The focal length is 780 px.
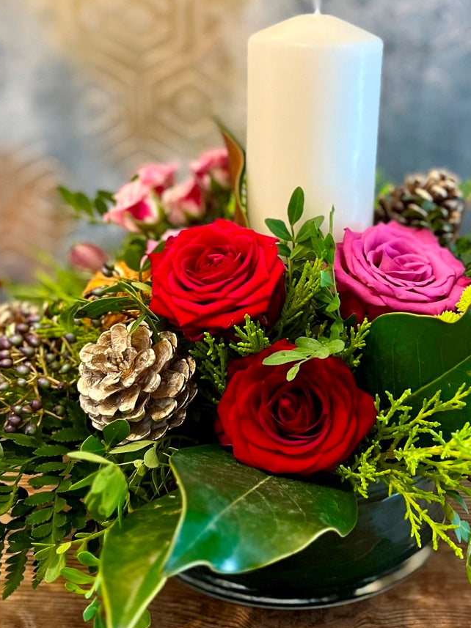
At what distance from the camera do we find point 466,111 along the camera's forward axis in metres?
1.01

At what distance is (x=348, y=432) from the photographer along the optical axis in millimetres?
429

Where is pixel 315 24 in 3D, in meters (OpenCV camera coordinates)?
(0.05, -0.18, 0.48)

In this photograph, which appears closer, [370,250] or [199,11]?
[370,250]

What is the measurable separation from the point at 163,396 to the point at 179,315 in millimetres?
49

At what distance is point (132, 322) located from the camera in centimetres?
49

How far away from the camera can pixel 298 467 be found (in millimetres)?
423

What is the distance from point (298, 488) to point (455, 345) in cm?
11

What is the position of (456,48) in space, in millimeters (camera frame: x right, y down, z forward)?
(288, -346, 984)

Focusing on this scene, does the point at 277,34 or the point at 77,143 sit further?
the point at 77,143

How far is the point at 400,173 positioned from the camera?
1062 millimetres

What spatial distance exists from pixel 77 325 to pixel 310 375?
180mm

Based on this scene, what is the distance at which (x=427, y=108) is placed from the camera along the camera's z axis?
1015 mm

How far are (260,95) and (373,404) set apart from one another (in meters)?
0.21

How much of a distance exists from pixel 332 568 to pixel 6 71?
0.81 meters

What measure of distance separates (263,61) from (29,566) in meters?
0.40

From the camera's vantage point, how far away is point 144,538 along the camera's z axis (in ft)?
1.23

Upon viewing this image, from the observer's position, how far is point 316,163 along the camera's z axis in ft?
1.65

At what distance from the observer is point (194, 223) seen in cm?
65

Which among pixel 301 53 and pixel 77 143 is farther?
pixel 77 143

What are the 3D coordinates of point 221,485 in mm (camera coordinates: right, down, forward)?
(-6, 85, 397)
